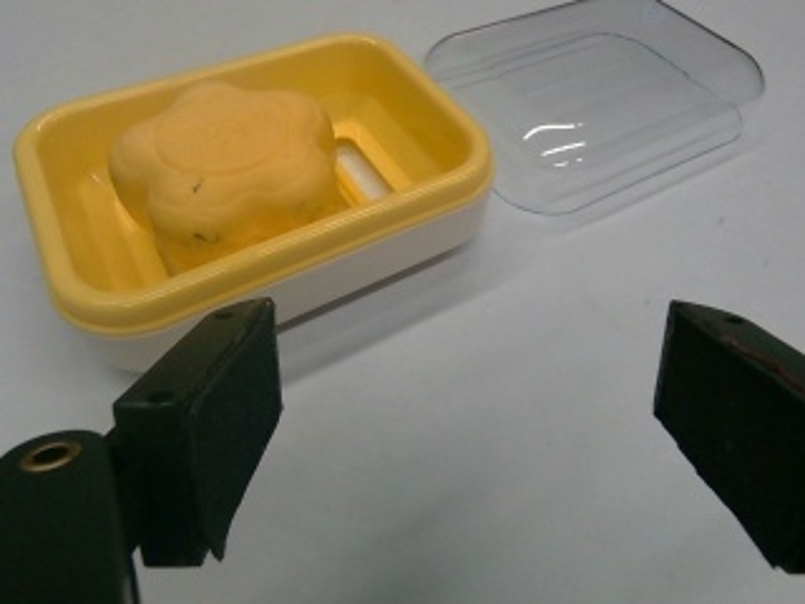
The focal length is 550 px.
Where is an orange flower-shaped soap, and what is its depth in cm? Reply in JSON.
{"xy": [225, 182], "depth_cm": 13.9}
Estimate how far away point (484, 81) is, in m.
0.250
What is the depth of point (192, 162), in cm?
14.2
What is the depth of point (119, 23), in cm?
26.6
